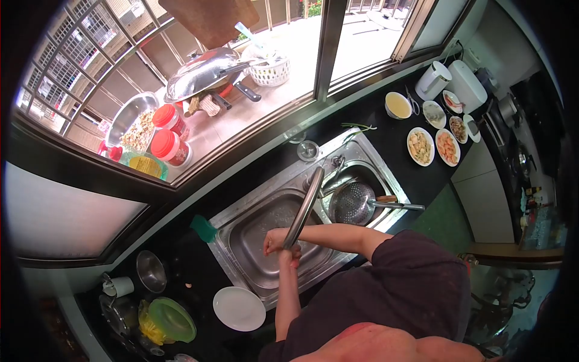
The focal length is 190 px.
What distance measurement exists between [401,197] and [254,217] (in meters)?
0.69

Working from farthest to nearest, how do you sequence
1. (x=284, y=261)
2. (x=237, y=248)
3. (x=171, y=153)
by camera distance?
1. (x=237, y=248)
2. (x=284, y=261)
3. (x=171, y=153)

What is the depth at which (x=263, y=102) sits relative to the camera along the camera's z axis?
1.962 ft

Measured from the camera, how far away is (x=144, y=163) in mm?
443

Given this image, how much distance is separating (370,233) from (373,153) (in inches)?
17.78

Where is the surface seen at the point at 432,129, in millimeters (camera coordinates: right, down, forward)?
(757, -269, 751)

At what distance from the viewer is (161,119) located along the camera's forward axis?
0.47 m

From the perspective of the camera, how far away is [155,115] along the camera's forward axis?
1.560 feet

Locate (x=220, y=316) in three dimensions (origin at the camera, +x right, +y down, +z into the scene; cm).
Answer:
(-28.8, 56.1, 56.8)

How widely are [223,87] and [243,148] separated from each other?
238 millimetres

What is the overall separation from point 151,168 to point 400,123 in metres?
1.06

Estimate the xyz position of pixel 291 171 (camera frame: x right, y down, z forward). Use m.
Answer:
(0.001, -0.032, 0.738)

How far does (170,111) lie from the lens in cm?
47.9

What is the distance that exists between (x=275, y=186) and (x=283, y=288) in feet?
1.27

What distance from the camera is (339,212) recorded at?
32.04 inches

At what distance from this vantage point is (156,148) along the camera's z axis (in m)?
0.45

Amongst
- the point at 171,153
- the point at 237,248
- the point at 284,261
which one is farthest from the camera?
the point at 237,248

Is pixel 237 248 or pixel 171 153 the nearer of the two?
pixel 171 153

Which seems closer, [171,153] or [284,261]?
[171,153]

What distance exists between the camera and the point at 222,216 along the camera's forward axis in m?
0.72

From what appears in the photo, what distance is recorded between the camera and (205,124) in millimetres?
597

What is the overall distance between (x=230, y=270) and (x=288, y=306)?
320 millimetres
